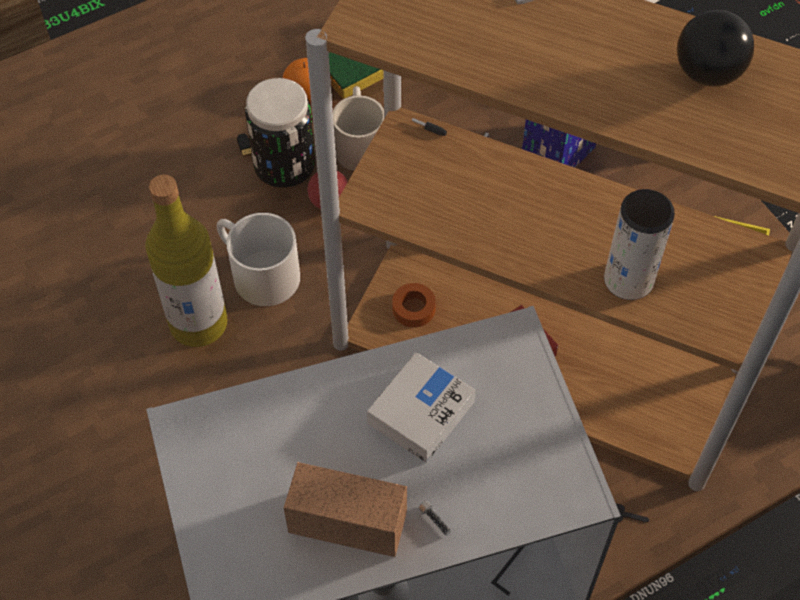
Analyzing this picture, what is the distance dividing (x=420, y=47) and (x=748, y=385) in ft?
1.619

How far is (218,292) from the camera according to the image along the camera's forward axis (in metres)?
1.669

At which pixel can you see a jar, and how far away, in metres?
[280,132], 1.751 metres

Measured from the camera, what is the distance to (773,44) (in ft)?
4.030

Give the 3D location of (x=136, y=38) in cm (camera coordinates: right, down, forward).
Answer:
(-39.3, -39.0, 199.8)

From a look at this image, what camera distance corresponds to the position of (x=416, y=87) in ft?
6.394

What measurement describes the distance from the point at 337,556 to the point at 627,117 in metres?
0.491

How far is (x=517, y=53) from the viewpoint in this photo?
4.013 ft

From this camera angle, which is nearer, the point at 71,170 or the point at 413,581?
the point at 413,581

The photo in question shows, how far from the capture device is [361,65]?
1.933 meters

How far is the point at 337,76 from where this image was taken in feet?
6.308

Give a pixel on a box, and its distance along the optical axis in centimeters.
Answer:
(421, 407), 132.6 centimeters

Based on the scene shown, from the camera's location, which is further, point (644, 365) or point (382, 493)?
point (644, 365)

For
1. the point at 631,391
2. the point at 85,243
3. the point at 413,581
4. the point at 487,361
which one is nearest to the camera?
the point at 487,361

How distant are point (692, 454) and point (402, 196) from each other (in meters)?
0.488

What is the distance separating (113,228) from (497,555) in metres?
0.687

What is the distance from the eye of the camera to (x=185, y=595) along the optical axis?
1557 mm

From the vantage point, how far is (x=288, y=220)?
5.999 feet

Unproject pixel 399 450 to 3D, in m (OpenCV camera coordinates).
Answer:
(-0.001, 0.150, 1.334)
